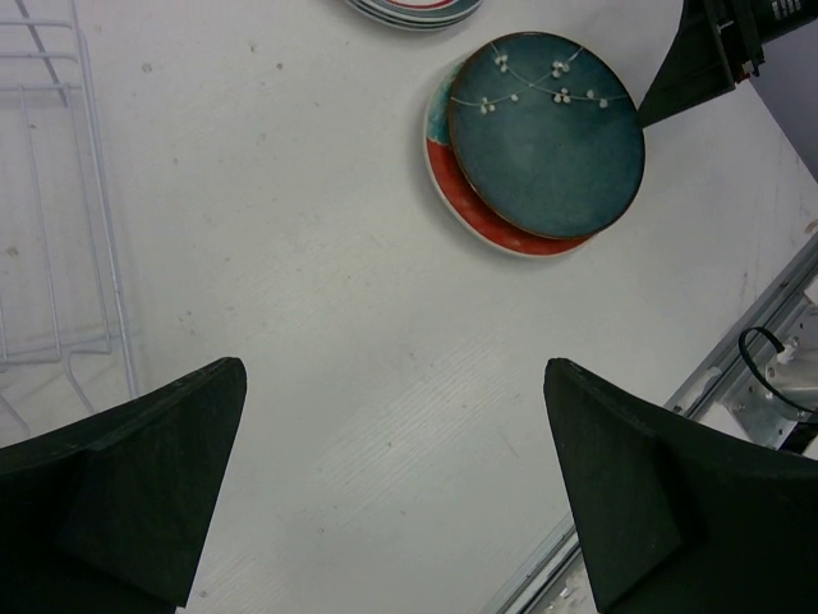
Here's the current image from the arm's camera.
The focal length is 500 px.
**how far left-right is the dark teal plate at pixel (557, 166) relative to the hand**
15.0 centimeters to the right

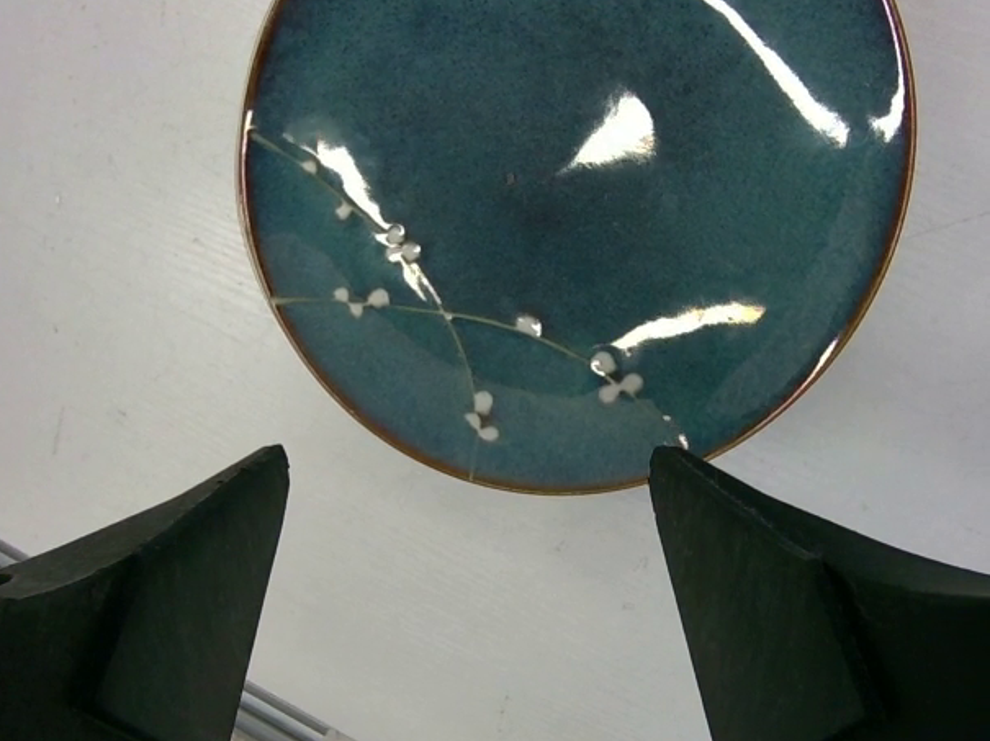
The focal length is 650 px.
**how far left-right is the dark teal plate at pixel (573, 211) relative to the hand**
3.8 centimeters to the right

